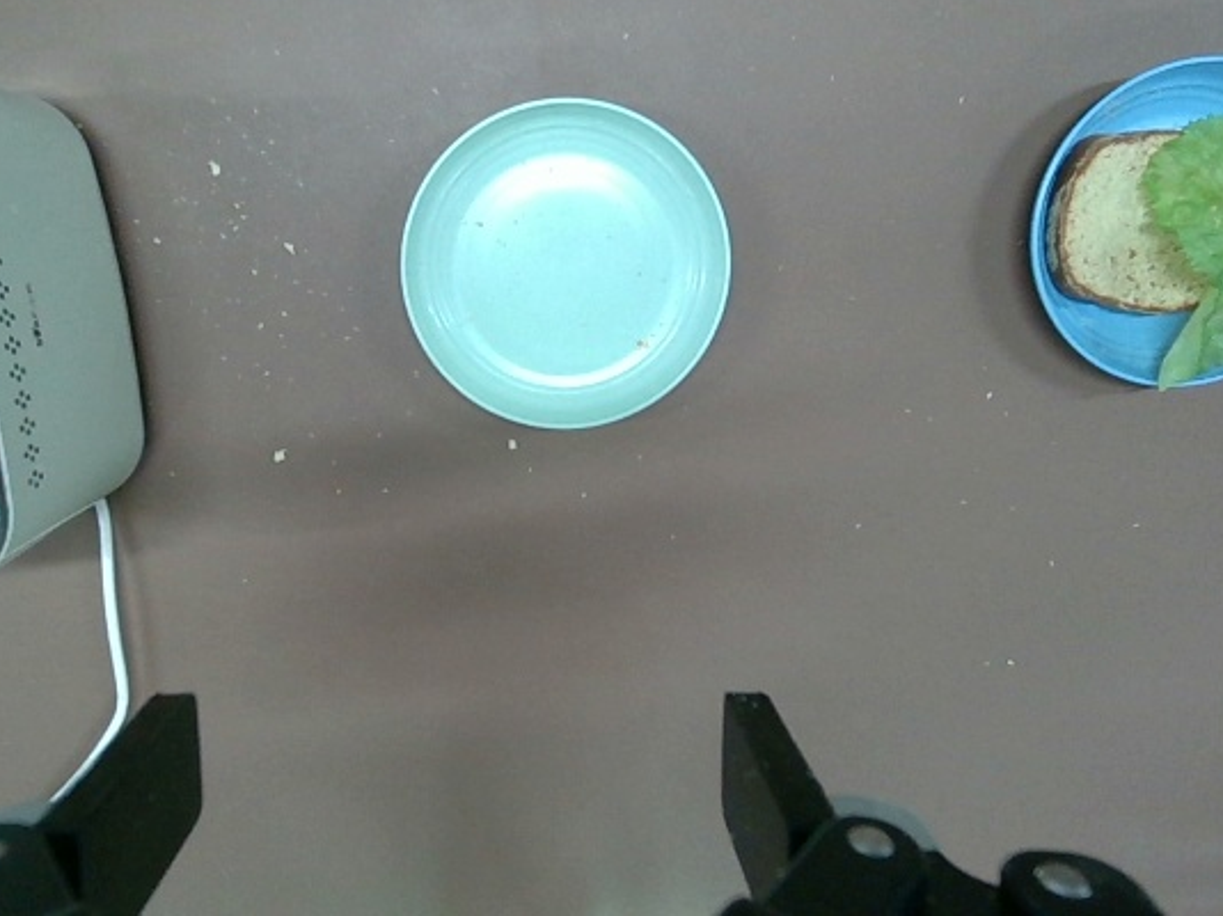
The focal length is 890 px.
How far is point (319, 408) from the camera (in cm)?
57.1
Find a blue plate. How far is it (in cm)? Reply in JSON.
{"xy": [566, 250], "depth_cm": 55.0}
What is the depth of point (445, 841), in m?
0.626
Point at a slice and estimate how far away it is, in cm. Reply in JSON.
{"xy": [1111, 257], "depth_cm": 53.7}
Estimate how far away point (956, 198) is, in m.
0.552
